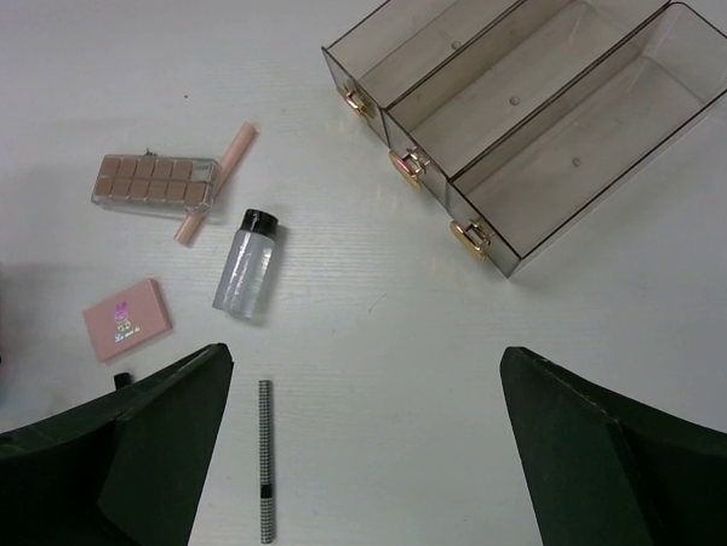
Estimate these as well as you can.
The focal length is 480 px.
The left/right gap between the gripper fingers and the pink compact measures 215 mm left.
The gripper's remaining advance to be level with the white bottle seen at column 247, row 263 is 197 mm.
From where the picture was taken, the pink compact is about 430 mm away.
